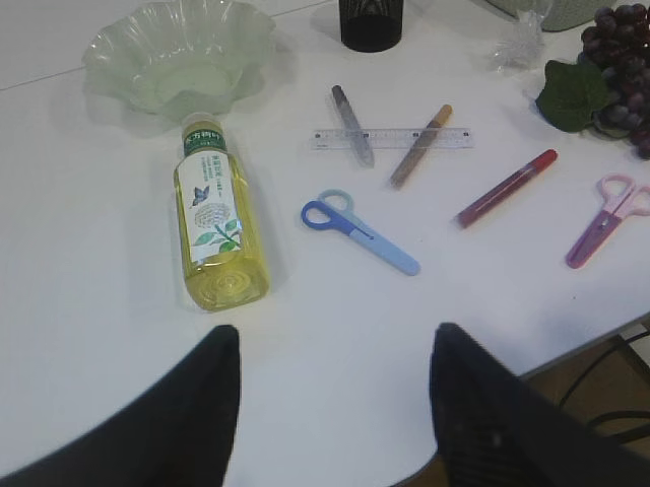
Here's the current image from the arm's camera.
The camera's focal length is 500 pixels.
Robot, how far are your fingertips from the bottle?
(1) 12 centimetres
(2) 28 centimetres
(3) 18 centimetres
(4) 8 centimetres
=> (2) 28 centimetres
